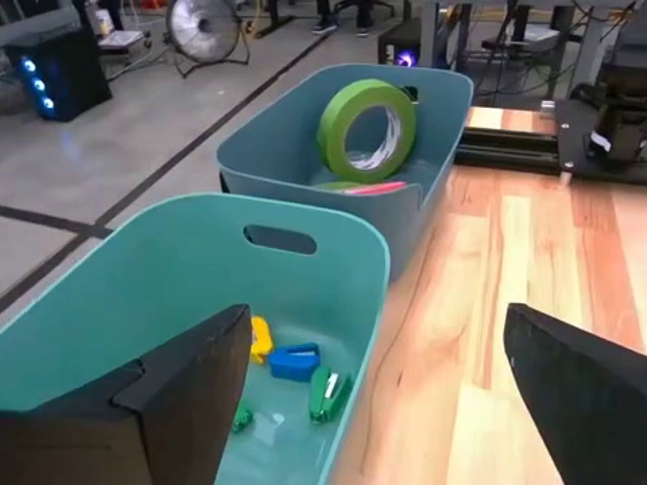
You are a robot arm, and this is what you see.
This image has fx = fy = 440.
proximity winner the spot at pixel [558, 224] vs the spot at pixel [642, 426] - The spot at pixel [642, 426]
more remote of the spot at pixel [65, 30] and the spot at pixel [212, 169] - The spot at pixel [65, 30]
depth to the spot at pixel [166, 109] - 2.94m
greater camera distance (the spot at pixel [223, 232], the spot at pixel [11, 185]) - The spot at pixel [11, 185]
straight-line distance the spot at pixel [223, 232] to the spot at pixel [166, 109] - 2.91m
